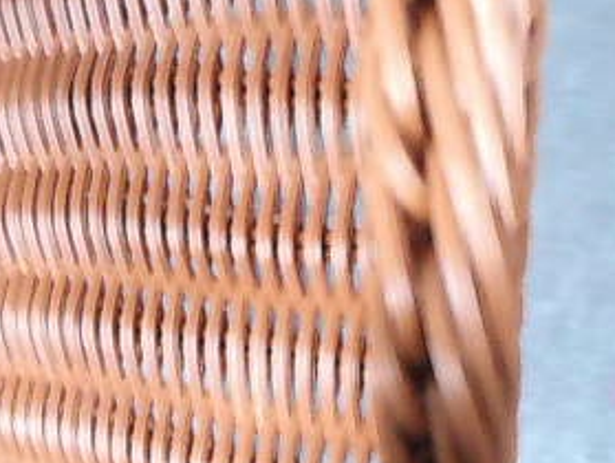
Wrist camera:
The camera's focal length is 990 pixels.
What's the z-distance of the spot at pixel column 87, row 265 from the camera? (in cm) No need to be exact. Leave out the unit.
22
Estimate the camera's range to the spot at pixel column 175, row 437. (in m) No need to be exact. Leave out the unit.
0.20
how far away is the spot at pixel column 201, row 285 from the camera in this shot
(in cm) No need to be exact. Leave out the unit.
20
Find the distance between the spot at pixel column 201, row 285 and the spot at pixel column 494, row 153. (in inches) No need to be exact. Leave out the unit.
5
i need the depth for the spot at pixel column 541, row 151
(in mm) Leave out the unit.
329
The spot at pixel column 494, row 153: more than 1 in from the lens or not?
yes
